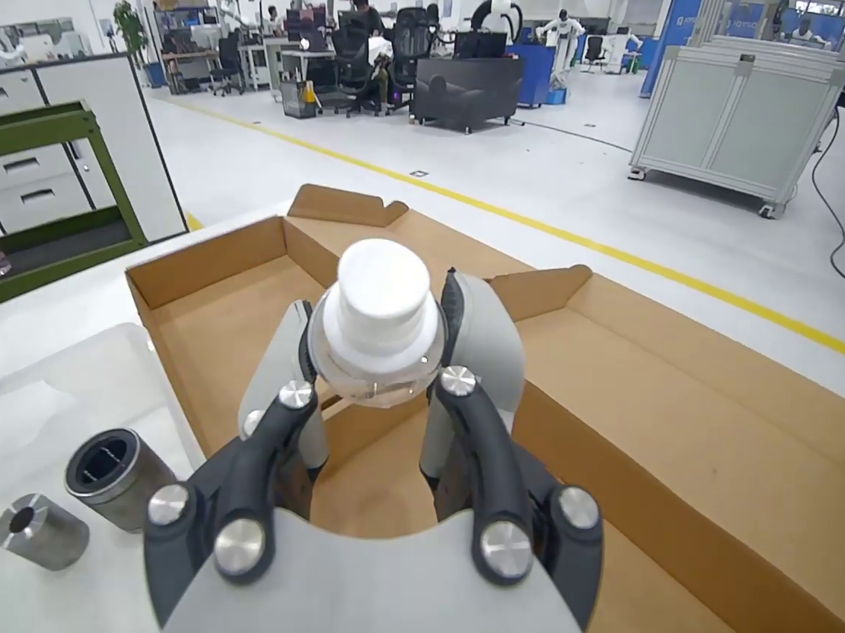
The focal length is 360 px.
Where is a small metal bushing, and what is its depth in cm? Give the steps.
Location: (41, 527)
Edge pixels: (28, 560), (58, 505)
Size in the image = √((58 - 28)² + (560 - 505)²) = 63 px
Physical size ≈ 4.0 cm
Depth = focal length × physical size / size in the image = 360 × 4.0 / 63 = 22.9 cm
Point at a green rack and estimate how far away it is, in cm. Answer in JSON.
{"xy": [36, 140], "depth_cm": 70.9}
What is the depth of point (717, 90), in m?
2.047
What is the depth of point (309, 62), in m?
4.048
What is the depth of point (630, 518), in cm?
23.8
